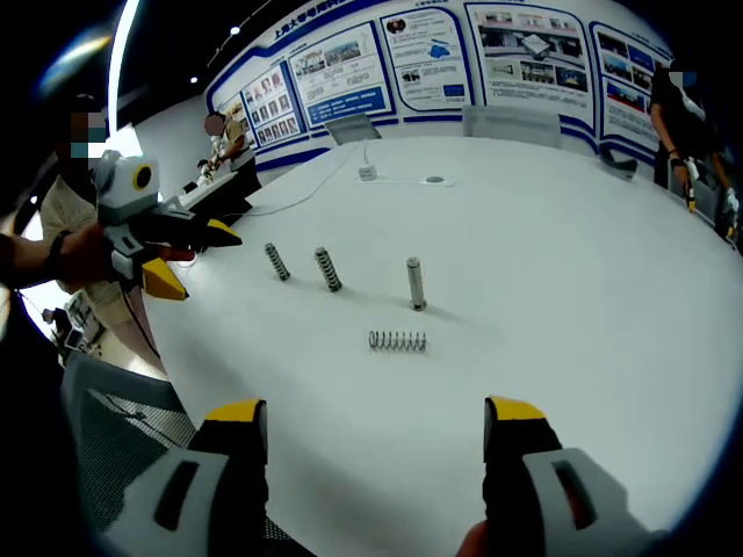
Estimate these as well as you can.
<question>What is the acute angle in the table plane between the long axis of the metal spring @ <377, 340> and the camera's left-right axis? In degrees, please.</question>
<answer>13</answer>
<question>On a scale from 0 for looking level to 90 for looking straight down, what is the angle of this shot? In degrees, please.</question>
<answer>40</answer>
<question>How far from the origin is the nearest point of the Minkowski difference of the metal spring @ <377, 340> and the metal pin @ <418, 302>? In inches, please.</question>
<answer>1.1</answer>
